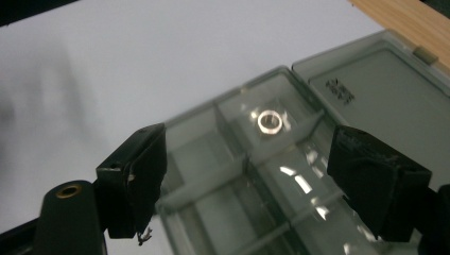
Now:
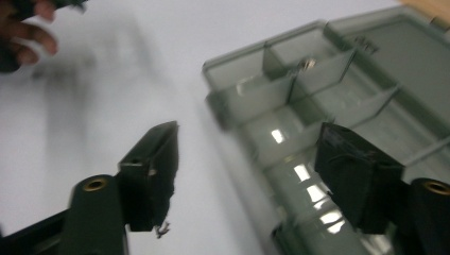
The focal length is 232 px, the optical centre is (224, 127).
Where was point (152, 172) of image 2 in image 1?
on the gripper
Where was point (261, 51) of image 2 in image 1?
[212, 109]
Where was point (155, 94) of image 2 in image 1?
[85, 161]
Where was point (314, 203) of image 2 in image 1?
out of view
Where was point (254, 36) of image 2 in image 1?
[209, 73]
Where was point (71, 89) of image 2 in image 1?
out of view
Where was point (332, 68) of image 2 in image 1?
[298, 132]
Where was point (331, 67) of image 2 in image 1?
[296, 133]
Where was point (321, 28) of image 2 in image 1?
[284, 73]
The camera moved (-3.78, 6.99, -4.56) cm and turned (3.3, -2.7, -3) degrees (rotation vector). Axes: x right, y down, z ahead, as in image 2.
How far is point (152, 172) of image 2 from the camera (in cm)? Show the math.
In image 1: it moves with the camera, so can't triangulate
Estimated depth ≈ 7.0 cm
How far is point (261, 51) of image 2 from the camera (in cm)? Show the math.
In image 1: (212, 109)
Lens distortion: small
Without the rotation = (212, 109) rotated by (-3.3, 2.7, 3) degrees = (224, 122)
Disparity in y = 122 - 51 = 71 px
Pixels from centre = 122 - 127 = -5 px
Depth = (focal length × move down - pixels from centre × move ahead) / disparity = (232 × 6.99 - (-5) × (-4.56)) / 71 = (1621.68 - 22.8) / 71 = 1598.88 / 71 = 22.5 cm
